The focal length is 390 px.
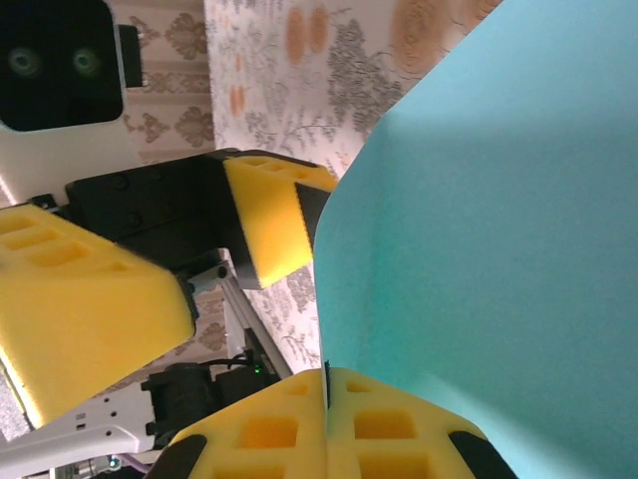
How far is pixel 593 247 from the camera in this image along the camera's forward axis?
114mm

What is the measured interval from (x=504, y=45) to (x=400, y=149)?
0.171ft

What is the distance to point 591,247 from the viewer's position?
11.4 centimetres

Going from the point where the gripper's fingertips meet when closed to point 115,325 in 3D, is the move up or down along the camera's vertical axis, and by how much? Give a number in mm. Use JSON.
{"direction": "up", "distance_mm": 18}

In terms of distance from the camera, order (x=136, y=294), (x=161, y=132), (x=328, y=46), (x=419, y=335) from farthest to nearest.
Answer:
(x=161, y=132) → (x=328, y=46) → (x=419, y=335) → (x=136, y=294)

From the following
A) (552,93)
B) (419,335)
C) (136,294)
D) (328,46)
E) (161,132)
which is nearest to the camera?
(136,294)

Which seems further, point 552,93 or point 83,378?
point 552,93

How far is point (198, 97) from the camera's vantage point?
657 mm

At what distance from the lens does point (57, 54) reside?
126 mm

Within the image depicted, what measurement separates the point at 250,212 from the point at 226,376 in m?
0.39

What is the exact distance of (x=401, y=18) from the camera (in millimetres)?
180

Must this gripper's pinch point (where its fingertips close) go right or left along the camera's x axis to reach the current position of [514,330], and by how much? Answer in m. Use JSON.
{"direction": "right", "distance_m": 0.062}

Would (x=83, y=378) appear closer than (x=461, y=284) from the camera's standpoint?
Yes

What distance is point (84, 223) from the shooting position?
0.14 metres

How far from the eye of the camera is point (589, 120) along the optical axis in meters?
0.12

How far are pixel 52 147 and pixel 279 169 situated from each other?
82 mm

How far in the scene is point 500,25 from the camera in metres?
0.14

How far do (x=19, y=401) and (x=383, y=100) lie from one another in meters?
0.19

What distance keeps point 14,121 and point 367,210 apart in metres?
0.12

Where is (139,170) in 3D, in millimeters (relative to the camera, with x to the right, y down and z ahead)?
(-72, -27, 152)

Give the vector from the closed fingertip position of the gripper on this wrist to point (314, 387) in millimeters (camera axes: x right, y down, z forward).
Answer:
(-3, -5, -14)

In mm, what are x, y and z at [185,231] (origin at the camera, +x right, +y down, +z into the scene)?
(-59, -4, 168)

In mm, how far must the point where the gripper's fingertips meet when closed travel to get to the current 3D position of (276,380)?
405

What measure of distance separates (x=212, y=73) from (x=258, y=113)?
0.766ft

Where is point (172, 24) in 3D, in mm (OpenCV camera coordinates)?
(-236, -339, 610)

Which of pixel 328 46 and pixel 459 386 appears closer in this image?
pixel 459 386

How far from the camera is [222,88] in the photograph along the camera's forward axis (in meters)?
0.53
